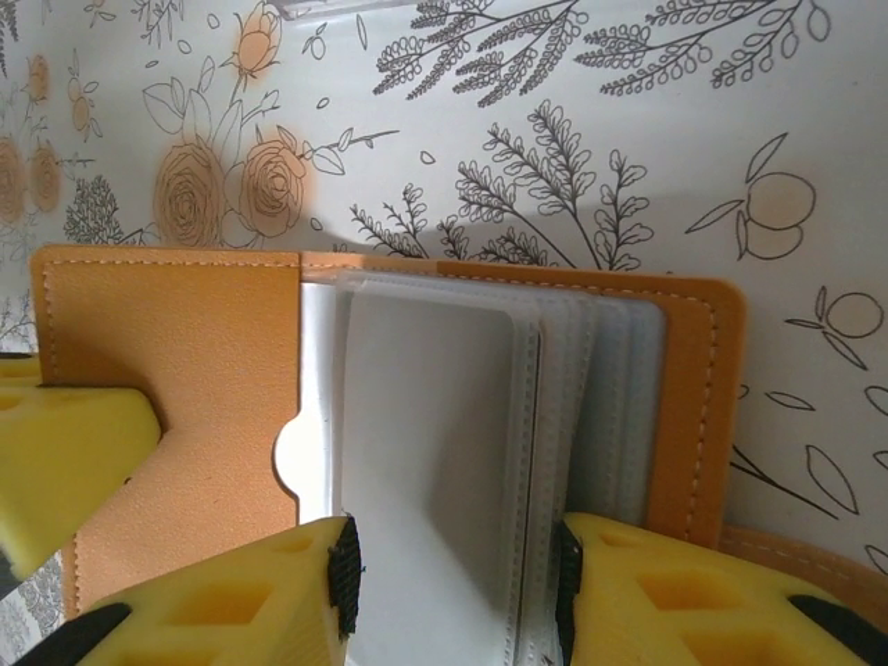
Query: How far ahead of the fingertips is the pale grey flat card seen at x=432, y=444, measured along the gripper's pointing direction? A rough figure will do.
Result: Around 1 centimetre to go.
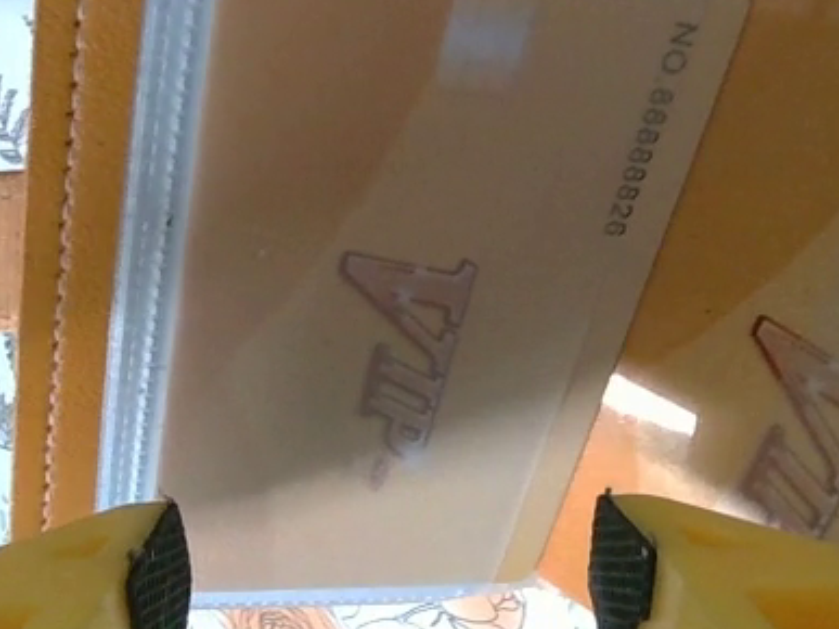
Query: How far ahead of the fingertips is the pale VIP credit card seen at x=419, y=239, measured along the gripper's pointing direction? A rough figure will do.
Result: Around 1 centimetre to go.
